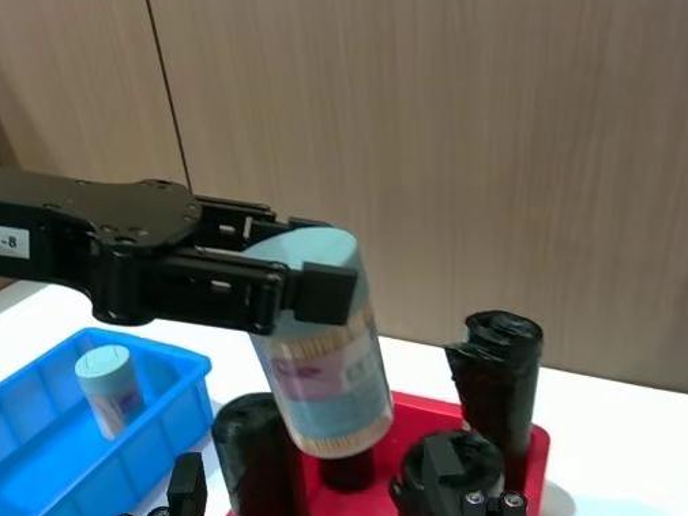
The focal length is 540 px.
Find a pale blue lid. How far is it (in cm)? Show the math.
Position in the image: (105, 369)
Edge pixels: (77, 377), (132, 365)
Size in pixels = sqrt((132 - 77)**2 + (377 - 365)**2) = 56 px
True size ~ 4.7 cm
Distance = focal length * true size / size in pixels = 540 * 4.7 / 56 = 45.3 cm
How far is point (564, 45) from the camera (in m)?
0.407
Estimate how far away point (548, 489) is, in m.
0.418
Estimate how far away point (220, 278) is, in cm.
15.3
